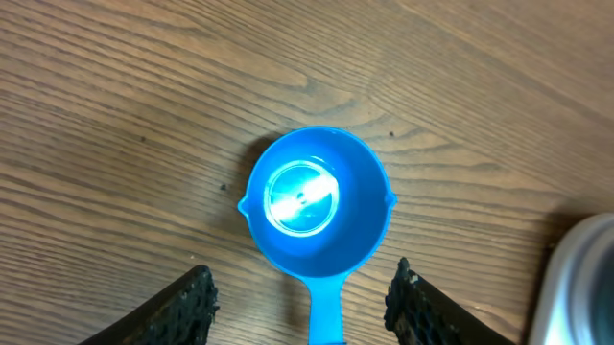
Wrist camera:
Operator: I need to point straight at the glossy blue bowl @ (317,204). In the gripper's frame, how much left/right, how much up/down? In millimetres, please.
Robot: right 7 mm, down 40 mm
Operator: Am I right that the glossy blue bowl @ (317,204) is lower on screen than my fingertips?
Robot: no
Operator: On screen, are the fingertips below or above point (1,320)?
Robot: above
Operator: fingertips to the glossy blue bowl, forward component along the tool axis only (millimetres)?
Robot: about 111 mm
